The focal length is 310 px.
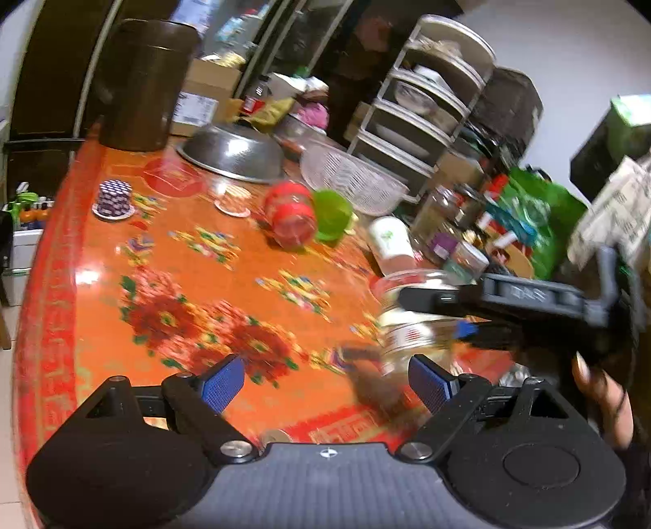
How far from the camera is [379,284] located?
1.399 feet

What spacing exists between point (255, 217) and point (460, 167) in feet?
2.994

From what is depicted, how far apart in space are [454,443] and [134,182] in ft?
1.507

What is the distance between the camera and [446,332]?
19.9 centimetres

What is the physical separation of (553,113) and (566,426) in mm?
1573

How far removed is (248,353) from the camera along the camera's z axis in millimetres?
227

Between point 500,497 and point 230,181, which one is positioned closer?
point 500,497

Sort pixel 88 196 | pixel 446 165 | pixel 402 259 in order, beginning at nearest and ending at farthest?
pixel 88 196 < pixel 402 259 < pixel 446 165

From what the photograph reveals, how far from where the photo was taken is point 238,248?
1.122 feet

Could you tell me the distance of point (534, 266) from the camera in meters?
0.917

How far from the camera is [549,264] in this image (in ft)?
2.871

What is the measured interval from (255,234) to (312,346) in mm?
182

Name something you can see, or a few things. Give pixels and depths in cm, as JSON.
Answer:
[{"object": "cup", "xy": [412, 326], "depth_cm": 19.8}]

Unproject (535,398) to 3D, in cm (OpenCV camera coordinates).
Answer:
(7.3, 4.5, 8.0)

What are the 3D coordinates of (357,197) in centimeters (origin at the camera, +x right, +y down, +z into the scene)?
(6.2, -13.1, 58.3)

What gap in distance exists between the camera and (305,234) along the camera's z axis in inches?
14.80

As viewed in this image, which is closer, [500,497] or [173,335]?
[500,497]

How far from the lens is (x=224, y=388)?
0.377 feet
